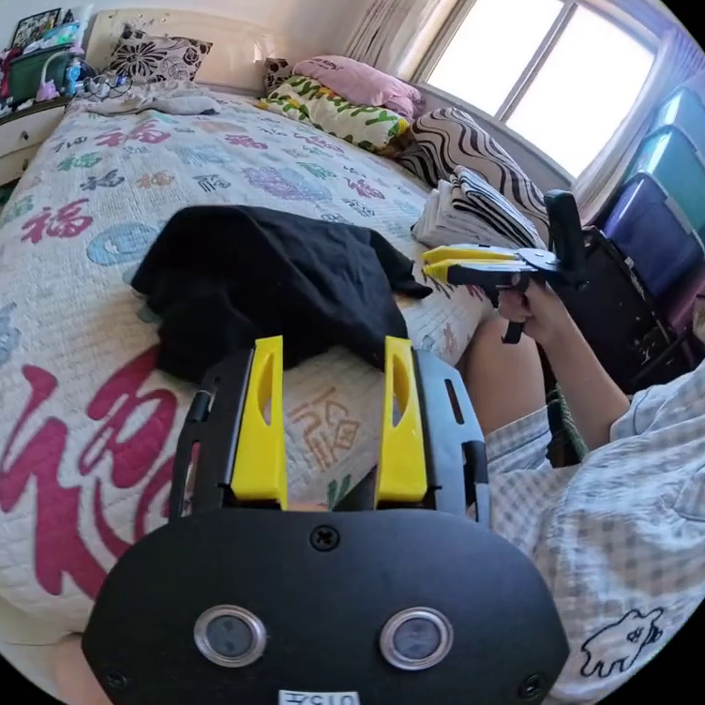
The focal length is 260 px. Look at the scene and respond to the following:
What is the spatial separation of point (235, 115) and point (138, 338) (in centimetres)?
118.0

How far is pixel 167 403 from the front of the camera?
16.1cm

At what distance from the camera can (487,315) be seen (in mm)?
560

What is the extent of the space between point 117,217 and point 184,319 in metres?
0.25

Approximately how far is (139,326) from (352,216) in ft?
1.48

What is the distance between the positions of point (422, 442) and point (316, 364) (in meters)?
0.19

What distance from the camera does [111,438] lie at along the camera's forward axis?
0.406 feet

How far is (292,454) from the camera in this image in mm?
199

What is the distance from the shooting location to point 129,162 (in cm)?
29.8

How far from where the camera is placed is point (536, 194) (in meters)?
0.86

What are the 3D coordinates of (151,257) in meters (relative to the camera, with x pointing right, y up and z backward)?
(-0.174, 0.080, -0.176)

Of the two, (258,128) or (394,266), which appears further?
(258,128)

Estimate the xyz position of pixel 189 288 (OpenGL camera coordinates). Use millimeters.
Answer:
(-129, 49, -179)

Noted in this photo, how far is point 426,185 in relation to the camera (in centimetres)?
117.2

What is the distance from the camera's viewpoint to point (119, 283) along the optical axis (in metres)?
0.19

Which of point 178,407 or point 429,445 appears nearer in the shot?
point 429,445

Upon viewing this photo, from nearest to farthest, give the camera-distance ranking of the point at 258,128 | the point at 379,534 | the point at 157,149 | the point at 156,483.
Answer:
the point at 379,534 < the point at 156,483 < the point at 157,149 < the point at 258,128

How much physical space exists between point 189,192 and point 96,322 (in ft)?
0.91

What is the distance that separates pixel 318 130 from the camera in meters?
1.04

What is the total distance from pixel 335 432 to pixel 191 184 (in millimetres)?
439

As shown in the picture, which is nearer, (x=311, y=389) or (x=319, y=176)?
(x=311, y=389)

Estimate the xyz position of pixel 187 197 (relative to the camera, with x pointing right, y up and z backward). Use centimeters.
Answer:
(-25.1, 23.4, -30.5)

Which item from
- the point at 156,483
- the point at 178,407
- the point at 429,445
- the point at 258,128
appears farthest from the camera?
the point at 258,128
